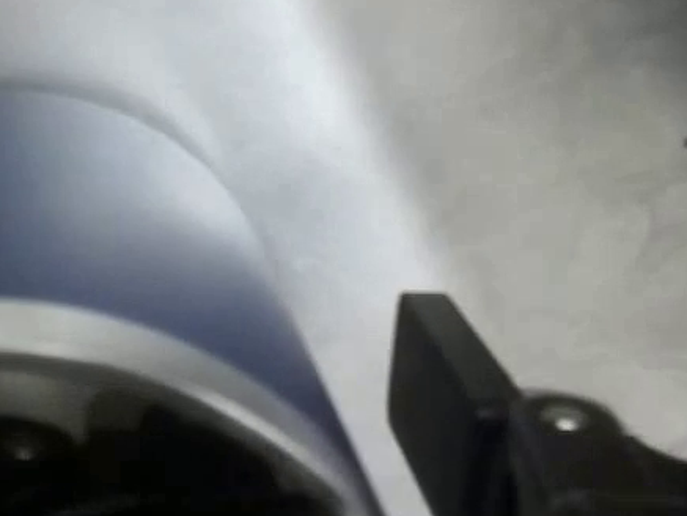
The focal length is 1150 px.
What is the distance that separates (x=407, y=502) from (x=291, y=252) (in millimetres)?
54

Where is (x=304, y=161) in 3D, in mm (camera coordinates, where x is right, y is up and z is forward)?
(-7, 16, 194)

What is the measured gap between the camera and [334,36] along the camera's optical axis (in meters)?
0.187

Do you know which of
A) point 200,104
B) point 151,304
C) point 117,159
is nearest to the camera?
point 151,304

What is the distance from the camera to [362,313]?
20.6 centimetres

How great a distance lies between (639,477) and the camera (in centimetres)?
12.3

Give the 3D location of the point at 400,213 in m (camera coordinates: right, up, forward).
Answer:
(0.009, 0.008, 0.200)

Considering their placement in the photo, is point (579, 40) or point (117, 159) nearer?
point (117, 159)

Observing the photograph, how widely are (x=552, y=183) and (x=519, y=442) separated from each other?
0.079 metres

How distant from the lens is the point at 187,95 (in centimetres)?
18.6

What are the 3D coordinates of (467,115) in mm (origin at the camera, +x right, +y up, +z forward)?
(20, 23, 196)

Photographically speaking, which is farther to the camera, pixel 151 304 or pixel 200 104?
pixel 200 104

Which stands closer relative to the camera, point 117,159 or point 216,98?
point 117,159

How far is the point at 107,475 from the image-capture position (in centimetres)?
12.2

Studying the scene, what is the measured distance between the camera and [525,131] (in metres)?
0.199

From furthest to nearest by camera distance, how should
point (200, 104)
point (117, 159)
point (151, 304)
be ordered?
1. point (200, 104)
2. point (117, 159)
3. point (151, 304)

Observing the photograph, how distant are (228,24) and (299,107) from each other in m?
0.018

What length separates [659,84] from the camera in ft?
0.657

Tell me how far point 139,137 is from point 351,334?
0.055m

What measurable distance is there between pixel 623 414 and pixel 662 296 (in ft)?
0.076

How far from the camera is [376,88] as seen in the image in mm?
191

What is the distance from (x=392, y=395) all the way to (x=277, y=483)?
0.074 meters

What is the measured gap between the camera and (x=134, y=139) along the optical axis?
0.572ft
